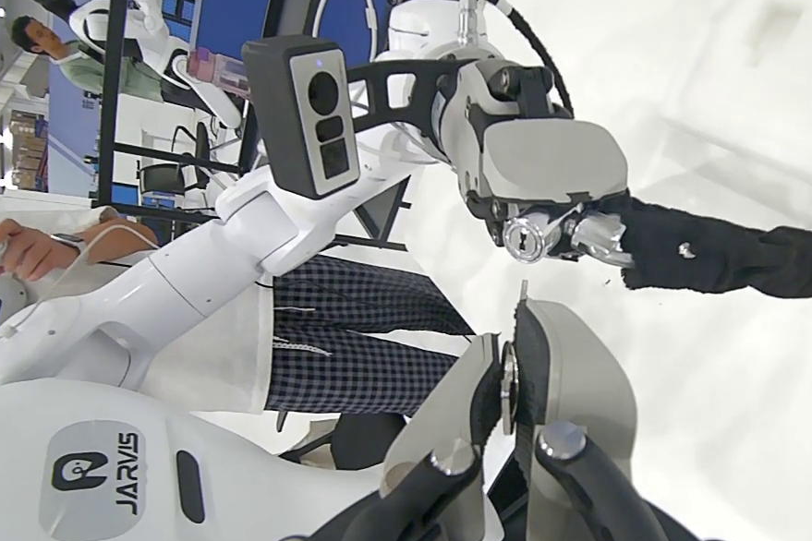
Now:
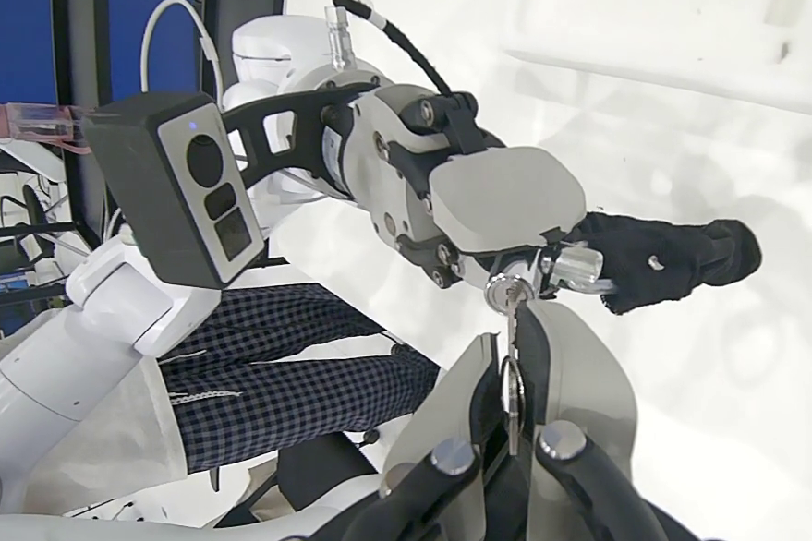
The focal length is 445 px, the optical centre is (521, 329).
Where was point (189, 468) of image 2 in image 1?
[267, 405]
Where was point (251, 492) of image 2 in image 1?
[307, 442]
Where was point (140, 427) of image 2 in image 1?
[241, 359]
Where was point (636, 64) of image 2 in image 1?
[785, 157]
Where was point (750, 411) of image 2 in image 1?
[809, 516]
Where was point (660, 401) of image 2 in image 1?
[719, 478]
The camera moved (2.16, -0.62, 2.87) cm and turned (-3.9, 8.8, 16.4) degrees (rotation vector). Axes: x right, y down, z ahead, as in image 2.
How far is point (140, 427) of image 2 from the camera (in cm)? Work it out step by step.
Match in image 1: (241, 359)
Lens distortion: too large to triangulate
Depth ≈ 72.8 cm
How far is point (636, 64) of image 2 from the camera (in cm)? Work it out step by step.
Match in image 1: (785, 157)
Lens distortion: too large to triangulate
Depth ≈ 36.0 cm
